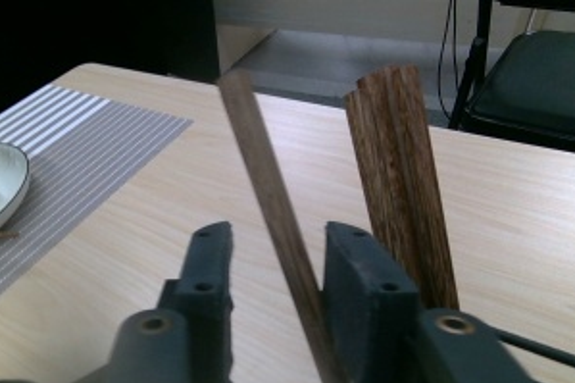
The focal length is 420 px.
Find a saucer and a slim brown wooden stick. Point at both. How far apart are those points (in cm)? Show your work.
Saucer: pixel (6, 164), depth ~ 46.5 cm
Slim brown wooden stick: pixel (385, 104), depth ~ 12.3 cm
Offset in the image plane ~ 30.7 cm
Depth offset = 46.5 - 12.3 = 34.2 cm
Straight-line distance = sqrt(offset in the image plane**2 + depth offset**2) = sqrt(30.7**2 + 34.2**2) = 46.0 cm
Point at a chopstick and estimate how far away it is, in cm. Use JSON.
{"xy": [2, 235], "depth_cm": 37.4}
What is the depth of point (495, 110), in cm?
80.2
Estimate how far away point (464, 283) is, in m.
0.295
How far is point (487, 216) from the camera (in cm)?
33.2
